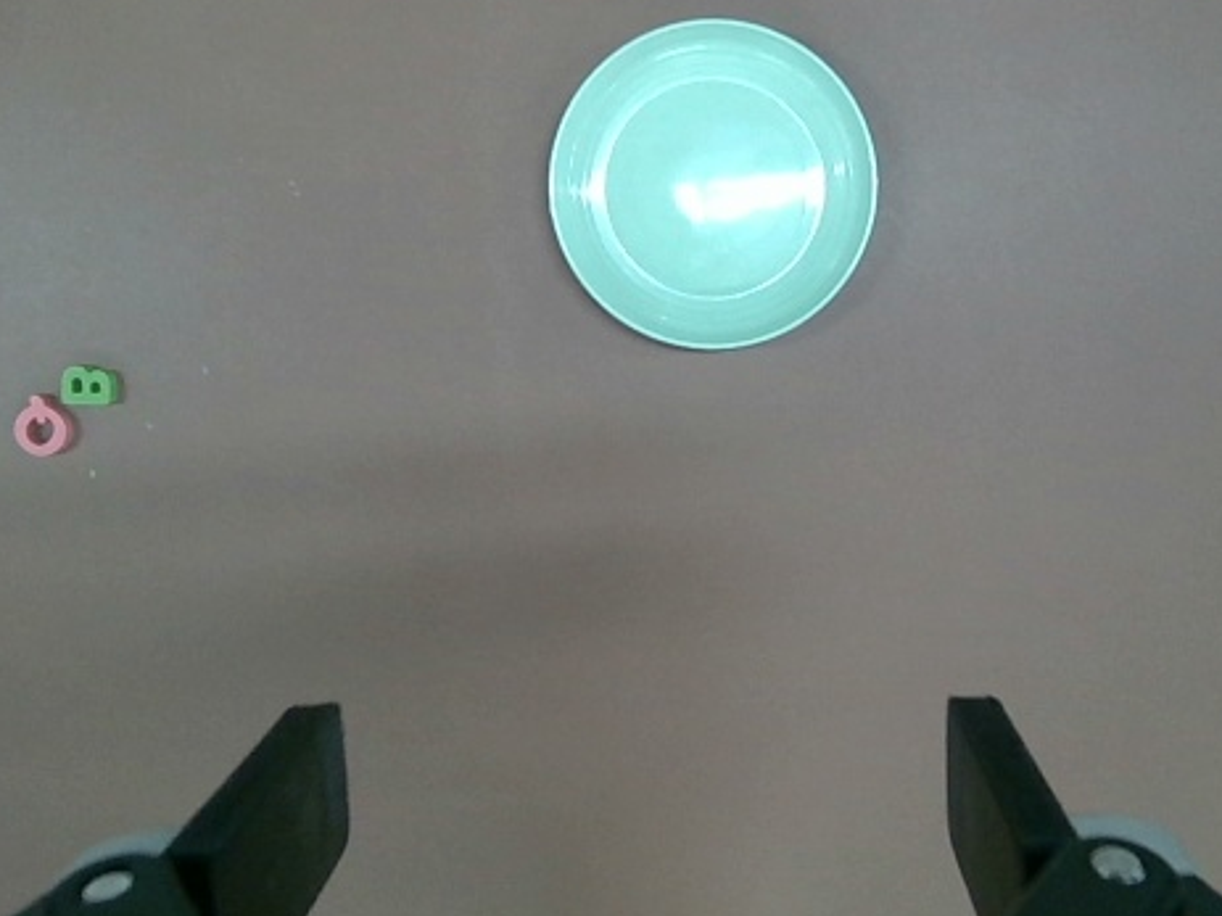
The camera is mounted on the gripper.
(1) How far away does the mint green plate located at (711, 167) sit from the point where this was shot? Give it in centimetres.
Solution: Depth: 63.7 centimetres.
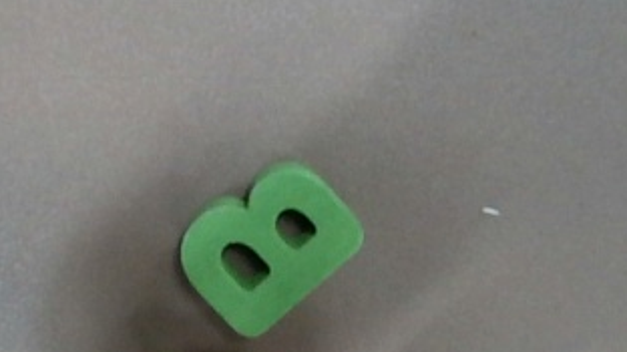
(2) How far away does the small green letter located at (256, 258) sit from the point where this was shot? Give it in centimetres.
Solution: Depth: 14.9 centimetres.
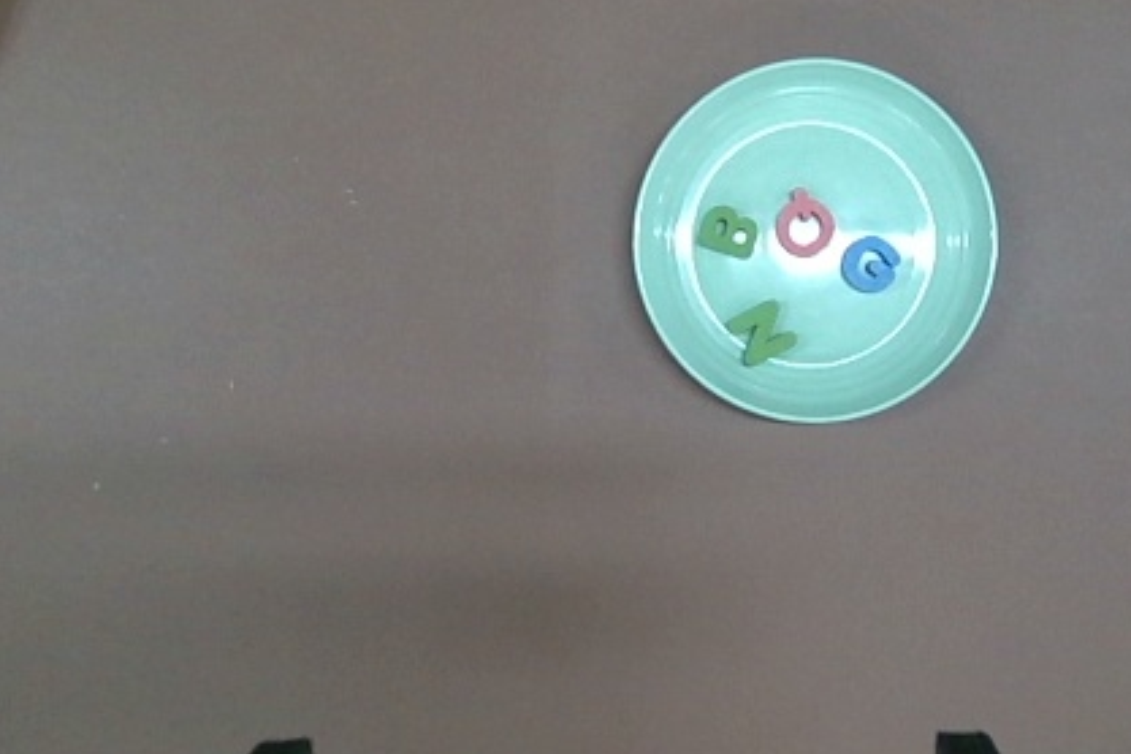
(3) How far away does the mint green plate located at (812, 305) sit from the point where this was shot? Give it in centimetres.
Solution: Depth: 59.3 centimetres.
